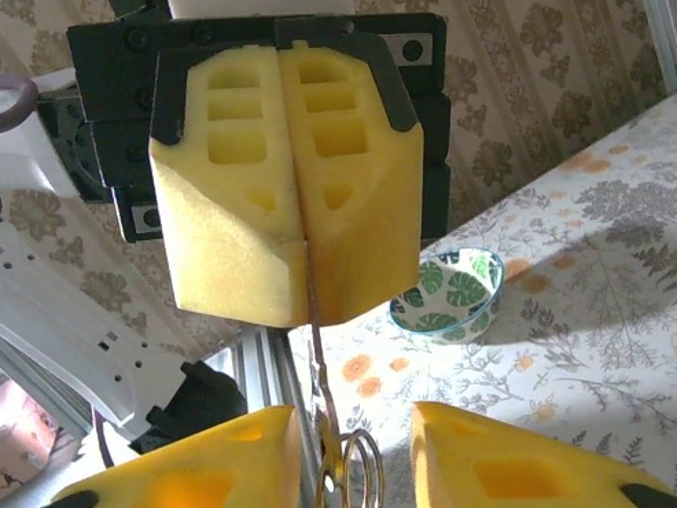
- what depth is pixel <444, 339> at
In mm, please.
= 506
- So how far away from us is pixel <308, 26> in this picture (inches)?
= 5.0
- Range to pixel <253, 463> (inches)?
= 2.9
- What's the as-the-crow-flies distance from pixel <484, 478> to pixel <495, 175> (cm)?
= 76.8
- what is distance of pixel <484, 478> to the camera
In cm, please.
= 7.4
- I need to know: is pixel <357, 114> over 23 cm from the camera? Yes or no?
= No.
